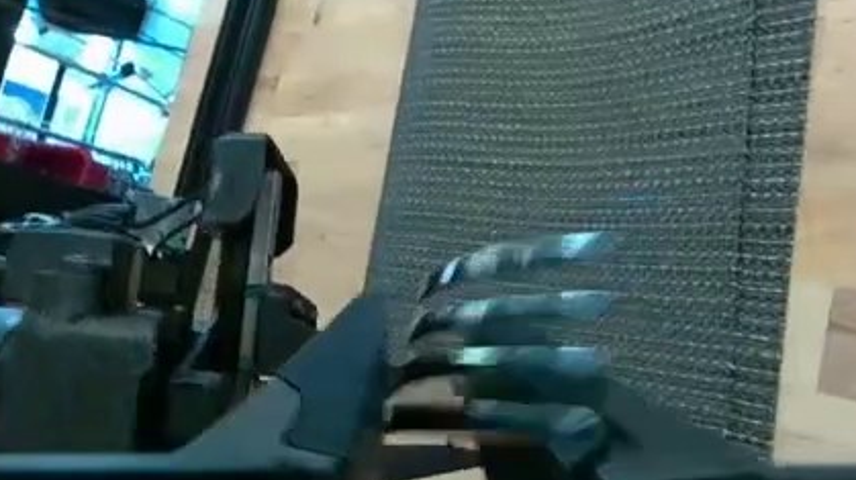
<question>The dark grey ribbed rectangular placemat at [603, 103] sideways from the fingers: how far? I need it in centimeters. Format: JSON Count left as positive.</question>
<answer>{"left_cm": -12.3}</answer>
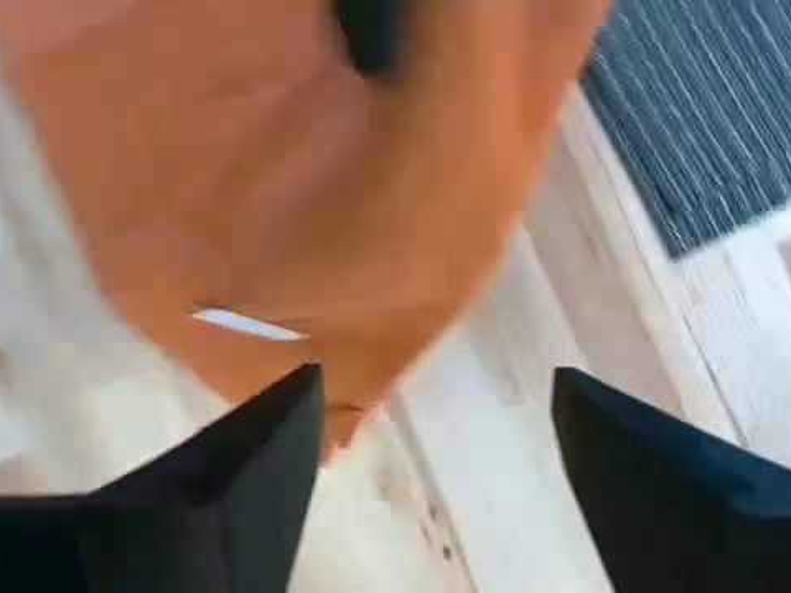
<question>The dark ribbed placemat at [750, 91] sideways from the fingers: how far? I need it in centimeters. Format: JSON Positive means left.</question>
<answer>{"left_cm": -13.1}</answer>
